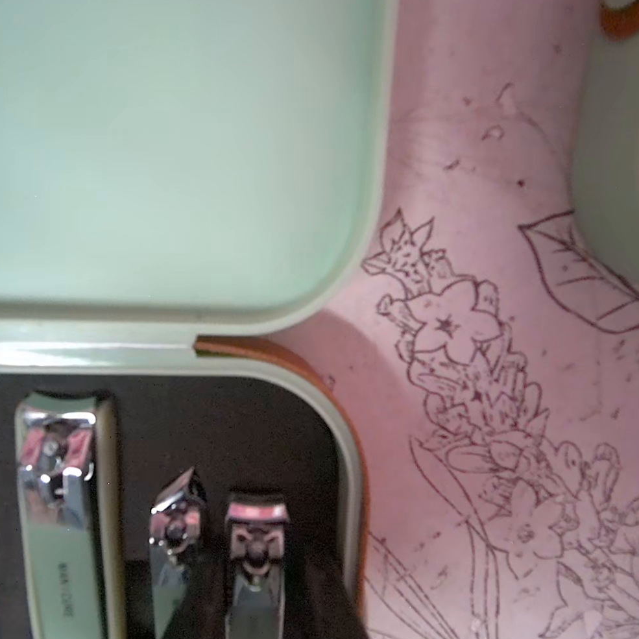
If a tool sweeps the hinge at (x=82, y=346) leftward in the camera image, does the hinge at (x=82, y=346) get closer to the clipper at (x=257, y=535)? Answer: no
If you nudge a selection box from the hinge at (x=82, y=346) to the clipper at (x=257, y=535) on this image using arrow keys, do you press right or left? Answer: right
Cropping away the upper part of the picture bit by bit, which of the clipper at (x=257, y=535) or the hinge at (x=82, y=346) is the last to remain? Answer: the clipper
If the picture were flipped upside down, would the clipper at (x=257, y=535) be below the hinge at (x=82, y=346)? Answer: no
